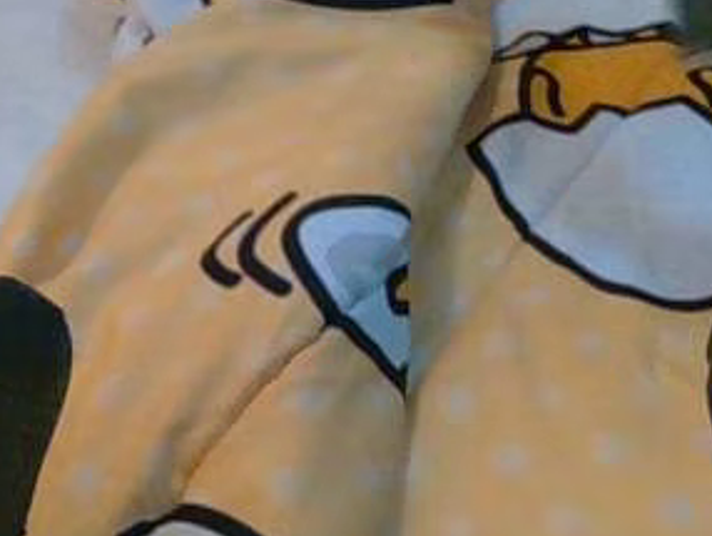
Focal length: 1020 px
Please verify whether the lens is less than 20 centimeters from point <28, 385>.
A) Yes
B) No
A
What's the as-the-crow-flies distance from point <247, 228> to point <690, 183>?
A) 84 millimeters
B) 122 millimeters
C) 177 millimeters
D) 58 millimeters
C
